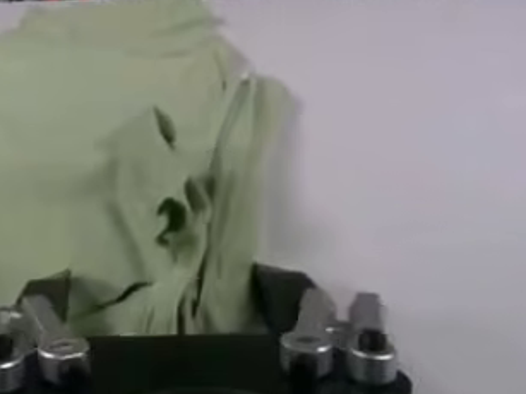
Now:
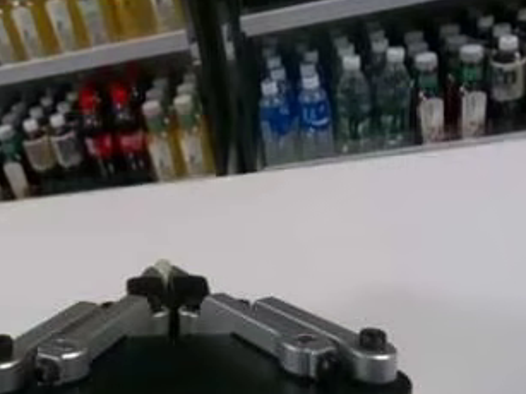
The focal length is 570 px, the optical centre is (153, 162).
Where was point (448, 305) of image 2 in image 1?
[292, 54]
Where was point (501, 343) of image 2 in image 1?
[318, 68]
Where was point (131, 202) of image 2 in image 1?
[81, 5]
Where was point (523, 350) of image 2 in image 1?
[330, 71]
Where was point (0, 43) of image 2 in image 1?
out of view
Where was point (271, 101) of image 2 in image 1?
hidden
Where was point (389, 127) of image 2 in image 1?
hidden
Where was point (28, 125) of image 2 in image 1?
out of view
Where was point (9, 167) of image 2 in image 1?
out of view
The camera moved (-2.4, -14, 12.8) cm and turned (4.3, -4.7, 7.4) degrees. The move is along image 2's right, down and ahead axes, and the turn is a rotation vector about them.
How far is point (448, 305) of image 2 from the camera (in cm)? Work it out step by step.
Match in image 1: (292, 54)
Lens distortion: small
With the camera's turn undone = (292, 54) rotated by (-4.3, 4.7, -7.4) degrees = (328, 76)
Parallax in y = 76 - 305 = -229 px
Pixels from centre = 76 - 162 = -86 px
Depth = (focal length × move down - pixels from centre × move ahead) / parallax = (570 × (-14) - (-86) × 12.8) / (-229) = (-7980 - (-1100.8)) / (-229) = -6879.2 / (-229) = 30.0 cm
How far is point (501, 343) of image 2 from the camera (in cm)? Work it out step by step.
Match in image 1: (318, 68)
Lens distortion: small
With the camera's turn undone = (318, 68) rotated by (-4.3, 4.7, -7.4) degrees = (357, 86)
Parallax in y = 86 - 343 = -257 px
Pixels from centre = 86 - 162 = -76 px
Depth = (focal length × move down - pixels from centre × move ahead) / parallax = (570 × (-14) - (-76) × 12.8) / (-257) = (-7980 - (-972.8)) / (-257) = -7007.2 / (-257) = 27.3 cm
